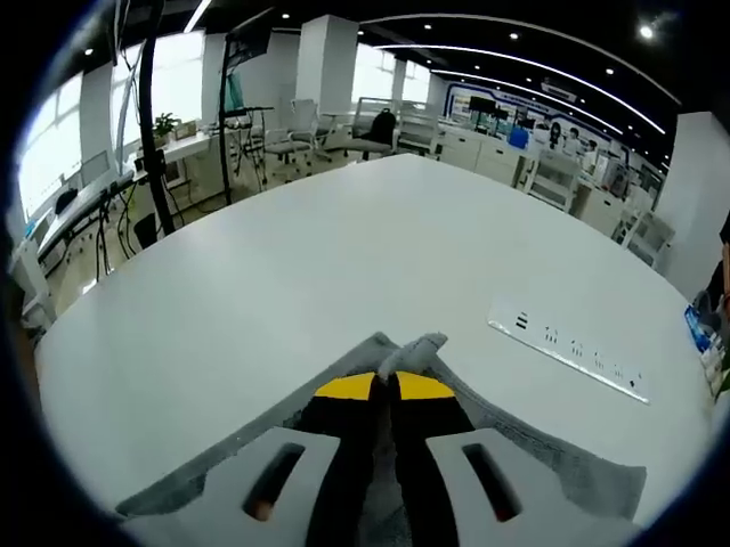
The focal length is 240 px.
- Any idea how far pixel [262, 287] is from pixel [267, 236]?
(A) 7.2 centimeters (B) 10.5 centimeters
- (B) 10.5 centimeters
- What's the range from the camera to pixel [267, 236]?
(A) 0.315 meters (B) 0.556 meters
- (A) 0.315 meters
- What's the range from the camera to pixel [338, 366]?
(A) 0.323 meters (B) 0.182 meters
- (B) 0.182 meters
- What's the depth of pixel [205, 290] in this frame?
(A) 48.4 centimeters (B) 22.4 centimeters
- (B) 22.4 centimeters
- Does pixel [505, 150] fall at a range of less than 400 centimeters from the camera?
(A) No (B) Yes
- (B) Yes
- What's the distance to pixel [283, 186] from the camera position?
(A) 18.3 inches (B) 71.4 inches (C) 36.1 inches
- (A) 18.3 inches
